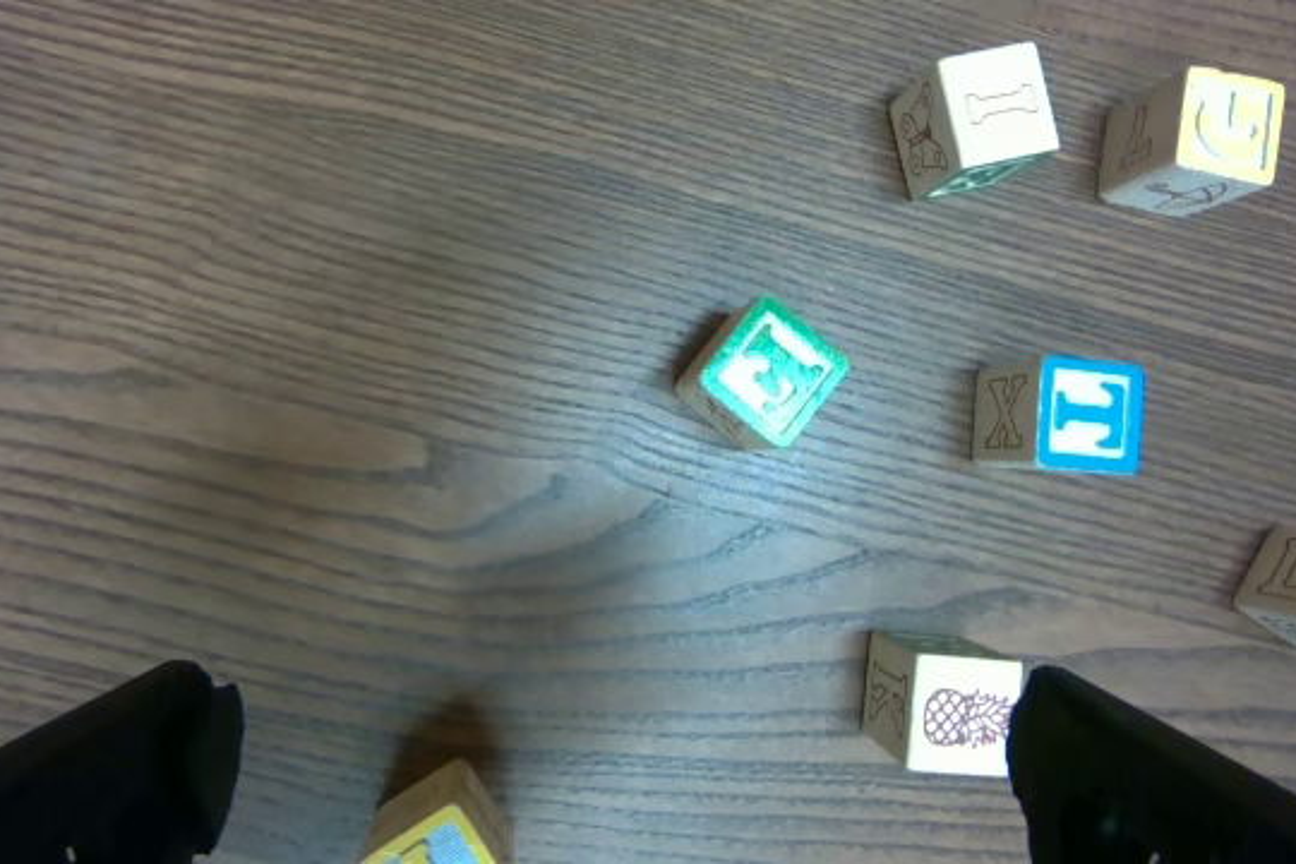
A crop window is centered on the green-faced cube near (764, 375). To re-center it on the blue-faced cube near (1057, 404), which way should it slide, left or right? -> Right.
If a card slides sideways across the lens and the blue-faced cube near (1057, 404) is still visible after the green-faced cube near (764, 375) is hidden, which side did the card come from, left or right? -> Left.
